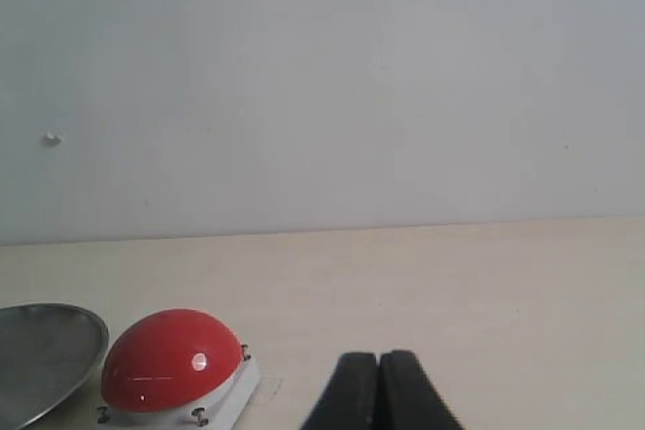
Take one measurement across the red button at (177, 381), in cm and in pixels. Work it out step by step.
True size ~ 10.2 cm
Edges: (102, 378), (258, 386)
Apparent size = sqrt((258 - 102)**2 + (386 - 378)**2) = 156 px
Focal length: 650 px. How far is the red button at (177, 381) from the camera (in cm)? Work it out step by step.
Distance = focal length * true size / apparent size = 650 * 10.2 / 156 = 42.5 cm
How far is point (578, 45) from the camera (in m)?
0.602
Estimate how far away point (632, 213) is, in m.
0.669
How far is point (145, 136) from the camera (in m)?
0.693
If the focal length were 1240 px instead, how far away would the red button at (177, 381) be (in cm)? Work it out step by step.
Distance = focal length * true size / apparent size = 1240 * 10.2 / 156 = 81.1 cm
